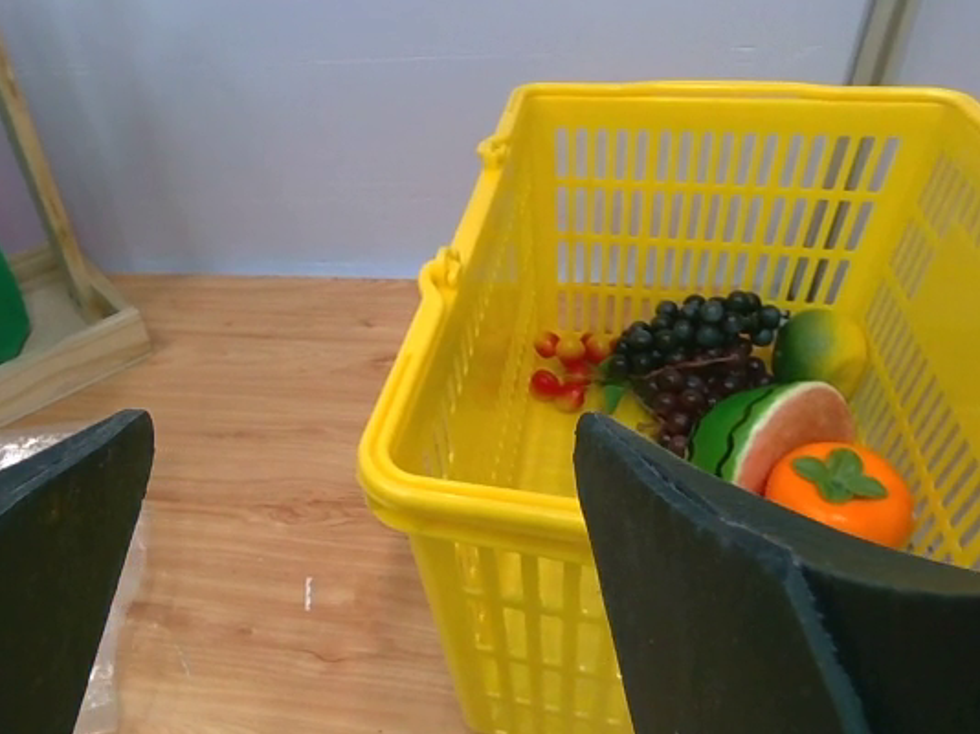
**Question:** How far forward until the jaws are level with the orange persimmon at (x=834, y=483)?
**Answer:** 5.4 in.

**Question:** how much do we shift the wrist sideways to center the fingers on the orange persimmon at (x=834, y=483)
**Answer:** Right by 11.3 in.

**Question:** How far are the fingers' ends from the watermelon slice?
**Answer:** 16.3 in.

